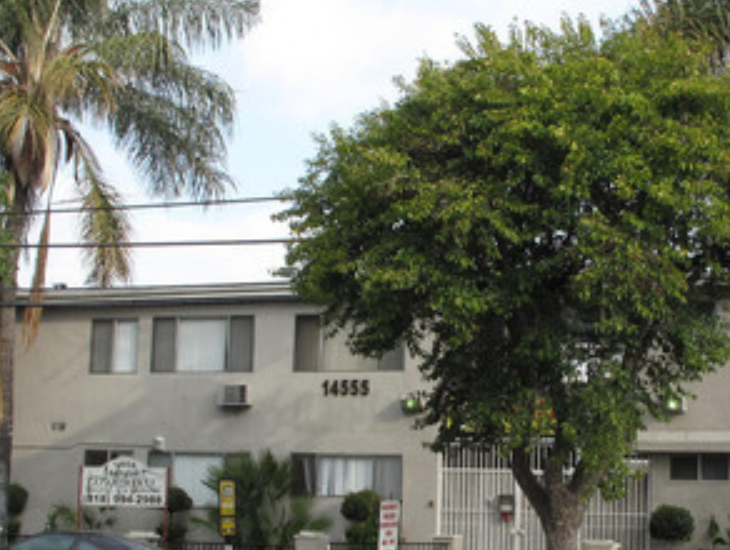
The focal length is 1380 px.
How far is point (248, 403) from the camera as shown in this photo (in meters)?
28.8

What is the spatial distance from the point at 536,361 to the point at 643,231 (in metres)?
2.40

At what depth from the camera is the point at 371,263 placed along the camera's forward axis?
17459 mm

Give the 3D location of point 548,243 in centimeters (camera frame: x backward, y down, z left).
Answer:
(-1771, -39, -236)

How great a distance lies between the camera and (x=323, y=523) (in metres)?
27.1

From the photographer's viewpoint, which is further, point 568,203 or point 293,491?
point 293,491

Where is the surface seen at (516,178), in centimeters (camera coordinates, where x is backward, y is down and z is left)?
(-1696, -117, -185)

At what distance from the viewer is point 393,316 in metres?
18.2

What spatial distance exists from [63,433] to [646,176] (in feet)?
59.4

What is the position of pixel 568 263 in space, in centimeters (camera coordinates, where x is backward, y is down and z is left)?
(-1744, -14, -258)

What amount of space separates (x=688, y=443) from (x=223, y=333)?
10045 millimetres

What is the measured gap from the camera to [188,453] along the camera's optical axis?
29.3 m

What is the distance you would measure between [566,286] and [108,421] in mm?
15185

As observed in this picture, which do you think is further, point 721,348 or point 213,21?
point 213,21

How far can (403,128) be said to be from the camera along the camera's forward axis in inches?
702

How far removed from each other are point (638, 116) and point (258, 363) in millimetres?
14019

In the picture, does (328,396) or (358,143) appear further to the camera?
(328,396)

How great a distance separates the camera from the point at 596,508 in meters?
26.3

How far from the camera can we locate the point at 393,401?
27.9m

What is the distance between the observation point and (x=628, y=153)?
16.5 m

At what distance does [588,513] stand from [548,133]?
38.4 ft
